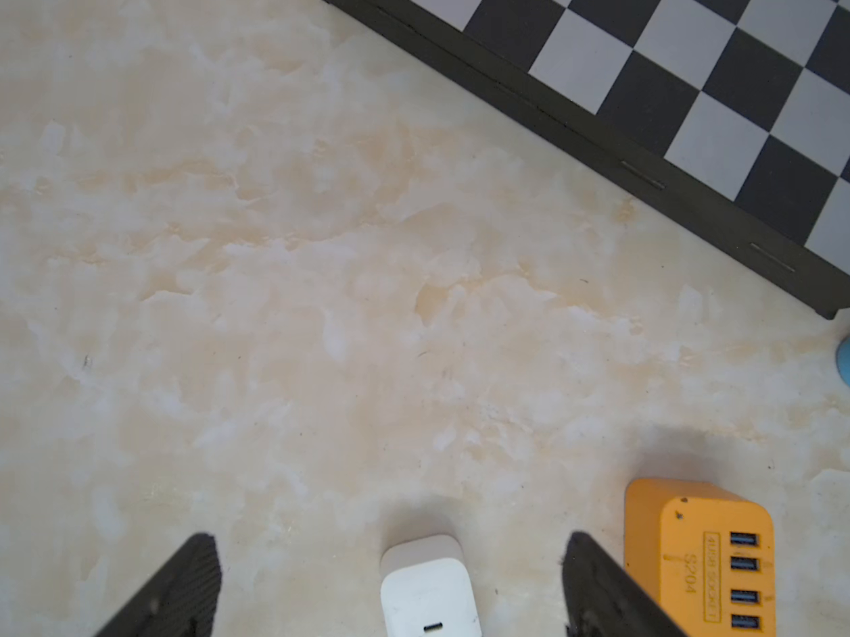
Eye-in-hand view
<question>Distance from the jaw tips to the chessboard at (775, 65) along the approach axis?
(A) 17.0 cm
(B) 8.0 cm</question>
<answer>A</answer>
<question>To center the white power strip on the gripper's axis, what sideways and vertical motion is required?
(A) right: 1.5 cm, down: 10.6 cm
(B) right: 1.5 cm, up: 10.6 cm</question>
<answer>A</answer>
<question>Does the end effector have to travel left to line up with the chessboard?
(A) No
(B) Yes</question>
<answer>A</answer>
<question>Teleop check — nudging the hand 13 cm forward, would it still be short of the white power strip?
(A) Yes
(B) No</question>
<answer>B</answer>
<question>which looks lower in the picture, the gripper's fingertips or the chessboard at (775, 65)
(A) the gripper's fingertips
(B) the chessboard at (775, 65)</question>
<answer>A</answer>
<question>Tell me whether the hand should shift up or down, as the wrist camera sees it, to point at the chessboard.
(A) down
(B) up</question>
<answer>B</answer>
